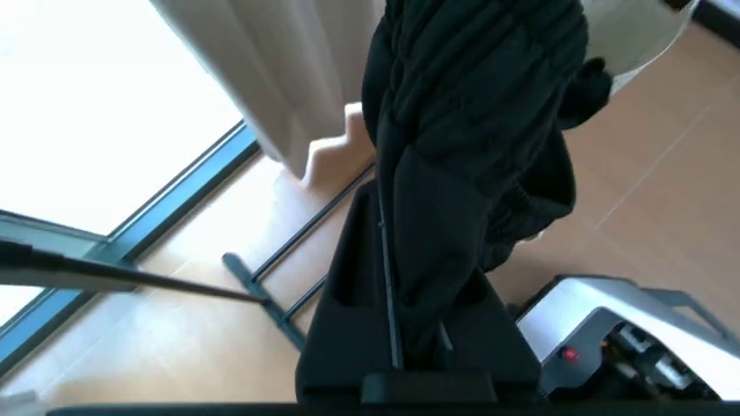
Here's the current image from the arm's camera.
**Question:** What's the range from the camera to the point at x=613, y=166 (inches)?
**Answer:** 48

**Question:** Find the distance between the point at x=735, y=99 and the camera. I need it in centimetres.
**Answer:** 124

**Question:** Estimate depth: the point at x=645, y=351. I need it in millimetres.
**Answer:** 814

